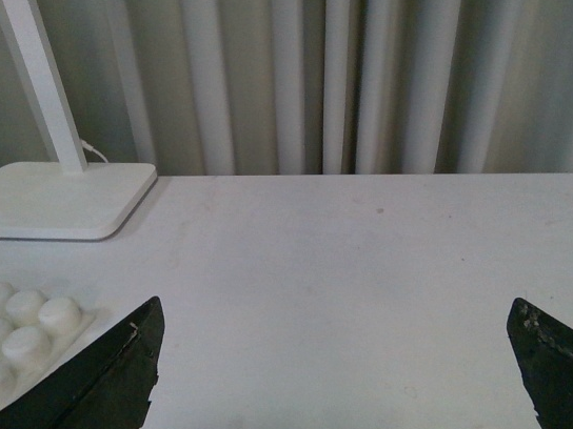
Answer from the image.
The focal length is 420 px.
Question: Guess how far the grey curtain located at (378, 63) is from the lens. Use m.
Answer: 0.531

Question: I want to know how far the point at (301, 5) is from the camera. Use m.
Answer: 0.509

Question: how far away is the lamp stand located at (55, 197) from the camera in this shot
Use m.
Answer: 0.508

